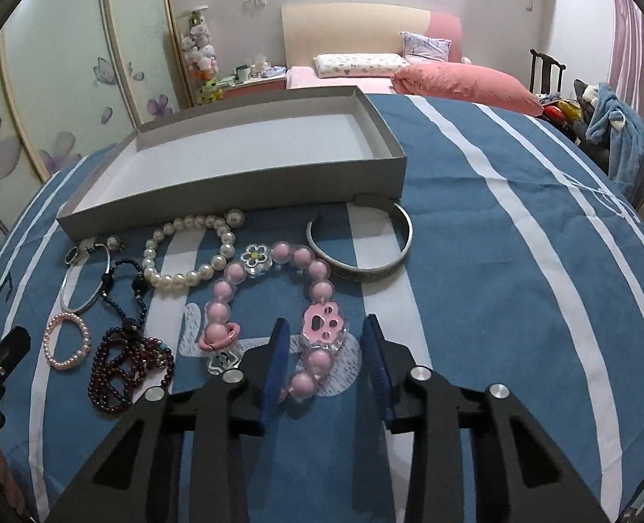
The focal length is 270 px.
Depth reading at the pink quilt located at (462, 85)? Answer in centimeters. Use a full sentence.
The pink quilt located at (462, 85) is at a depth of 84.5 cm.
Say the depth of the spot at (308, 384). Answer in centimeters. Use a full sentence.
The distance from the camera to the spot at (308, 384) comes out to 10.3 cm.
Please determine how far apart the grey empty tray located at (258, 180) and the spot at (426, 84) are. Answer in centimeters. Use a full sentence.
The grey empty tray located at (258, 180) and the spot at (426, 84) sit about 109.1 cm from each other.
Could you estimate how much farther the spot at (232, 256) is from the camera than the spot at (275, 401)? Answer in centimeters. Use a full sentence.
From the camera, the spot at (232, 256) is more distant than the spot at (275, 401) by 8.2 cm.
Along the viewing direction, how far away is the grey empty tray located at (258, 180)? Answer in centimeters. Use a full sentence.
The estimated depth of the grey empty tray located at (258, 180) from the camera is 16.2 cm.
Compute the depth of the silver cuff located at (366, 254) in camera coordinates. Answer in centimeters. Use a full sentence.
From the viewpoint of this photo, the silver cuff located at (366, 254) is 15.6 cm away.
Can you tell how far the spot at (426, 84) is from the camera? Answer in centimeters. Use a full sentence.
The depth at the spot at (426, 84) is 87.2 cm.
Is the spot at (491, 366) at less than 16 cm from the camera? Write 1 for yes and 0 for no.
1
